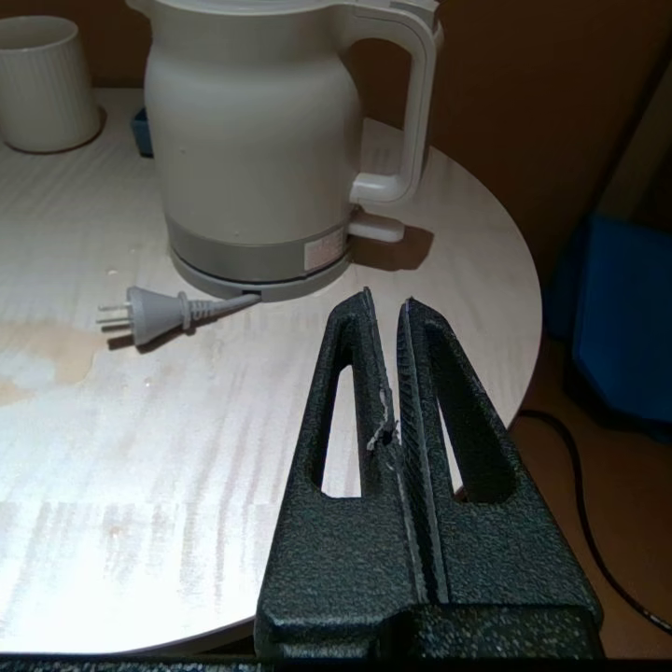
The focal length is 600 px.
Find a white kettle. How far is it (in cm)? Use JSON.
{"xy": [250, 90], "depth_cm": 30.9}
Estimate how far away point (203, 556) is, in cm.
28.7
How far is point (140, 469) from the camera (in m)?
0.323
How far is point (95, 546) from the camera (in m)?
0.291
